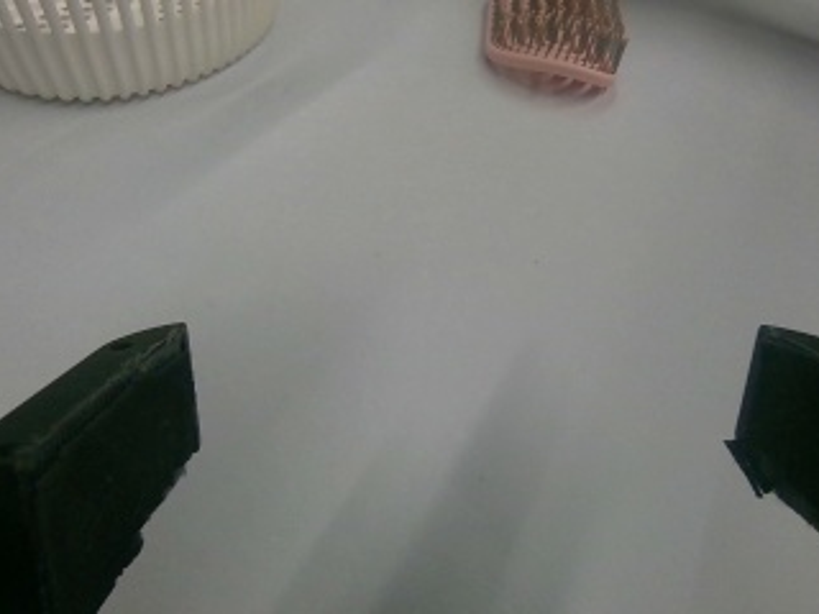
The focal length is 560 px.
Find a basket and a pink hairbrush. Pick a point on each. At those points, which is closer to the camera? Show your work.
Basket: at (67, 49), depth ≈ 20.3 cm
Pink hairbrush: at (554, 39), depth ≈ 29.9 cm
Comparison: 20.3 < 29.9
Answer: basket
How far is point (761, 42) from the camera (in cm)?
36.2
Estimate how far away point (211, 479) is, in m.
0.14
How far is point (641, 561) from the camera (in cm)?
14.6
